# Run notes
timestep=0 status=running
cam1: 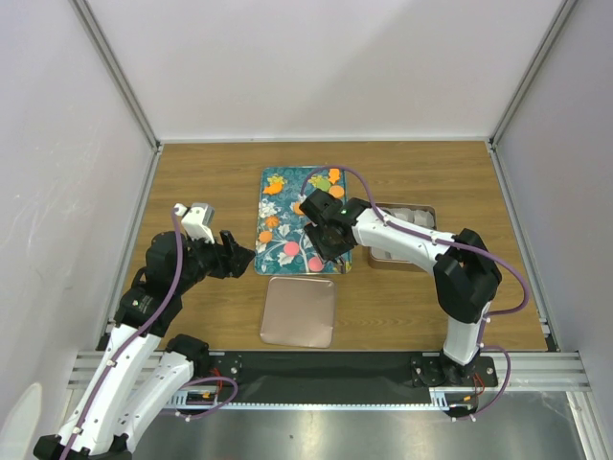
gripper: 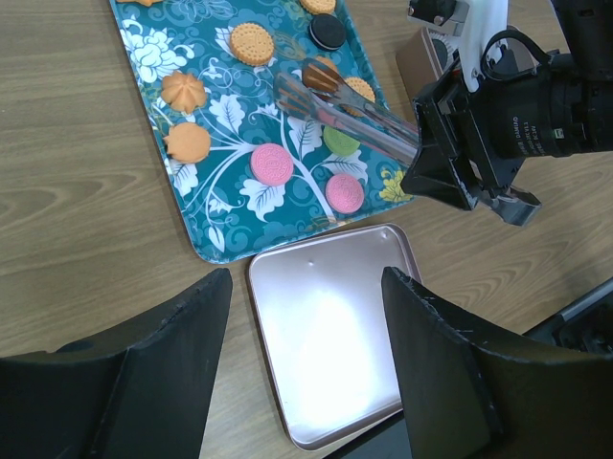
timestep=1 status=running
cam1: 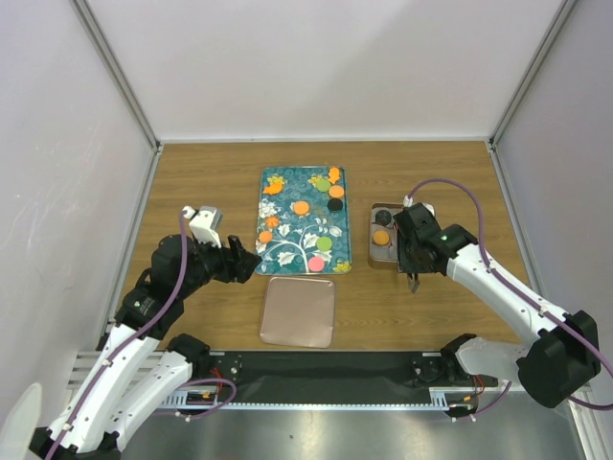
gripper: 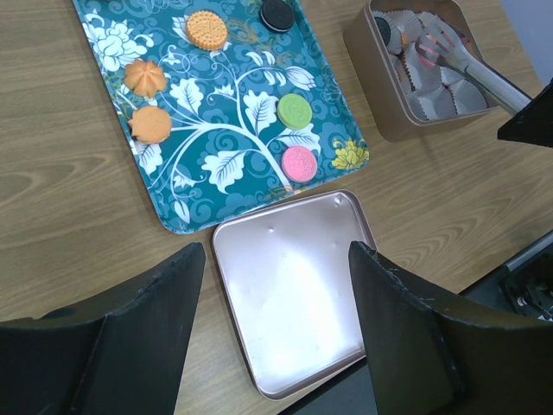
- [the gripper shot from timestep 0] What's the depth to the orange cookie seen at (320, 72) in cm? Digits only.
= 36.4
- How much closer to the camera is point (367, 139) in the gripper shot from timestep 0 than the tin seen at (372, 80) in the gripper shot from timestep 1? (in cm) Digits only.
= 11.1
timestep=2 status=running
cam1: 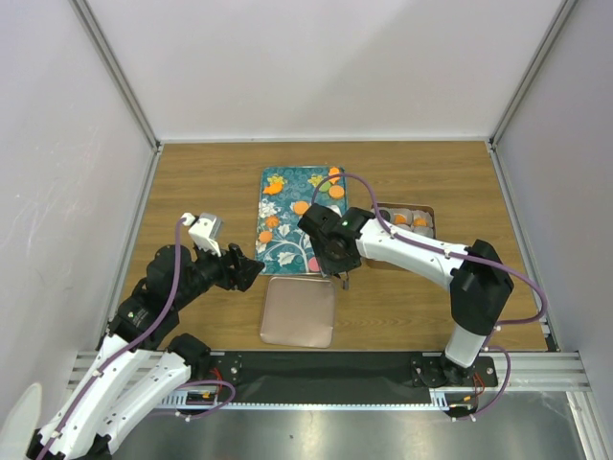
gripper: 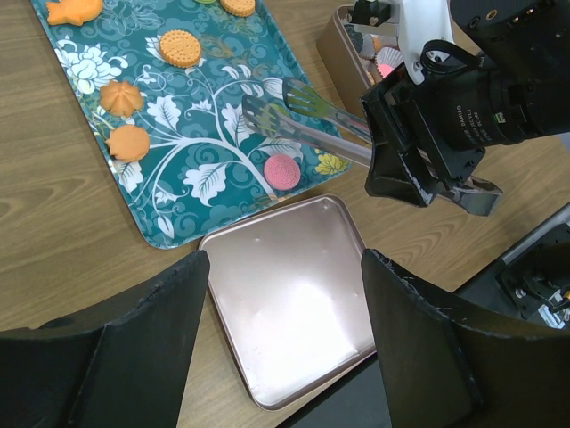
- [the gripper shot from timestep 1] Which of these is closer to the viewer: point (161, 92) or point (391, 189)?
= point (161, 92)
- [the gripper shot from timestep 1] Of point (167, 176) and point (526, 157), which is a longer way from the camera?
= point (526, 157)
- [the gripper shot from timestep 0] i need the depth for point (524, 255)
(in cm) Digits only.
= 50.0
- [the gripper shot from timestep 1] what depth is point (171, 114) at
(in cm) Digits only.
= 35.9
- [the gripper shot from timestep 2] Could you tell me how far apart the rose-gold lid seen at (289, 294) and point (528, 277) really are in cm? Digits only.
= 35.2
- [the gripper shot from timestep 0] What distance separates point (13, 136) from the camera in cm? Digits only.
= 30.3
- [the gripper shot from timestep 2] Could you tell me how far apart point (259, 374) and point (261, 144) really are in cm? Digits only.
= 24.8
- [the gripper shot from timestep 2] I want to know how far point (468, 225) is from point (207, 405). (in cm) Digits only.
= 41.2
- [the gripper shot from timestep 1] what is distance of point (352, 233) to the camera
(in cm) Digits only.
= 41.0
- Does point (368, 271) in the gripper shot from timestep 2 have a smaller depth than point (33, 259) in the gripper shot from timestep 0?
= yes
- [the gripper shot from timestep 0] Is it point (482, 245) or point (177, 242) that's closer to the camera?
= point (177, 242)
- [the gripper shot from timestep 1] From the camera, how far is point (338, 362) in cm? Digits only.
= 36.6
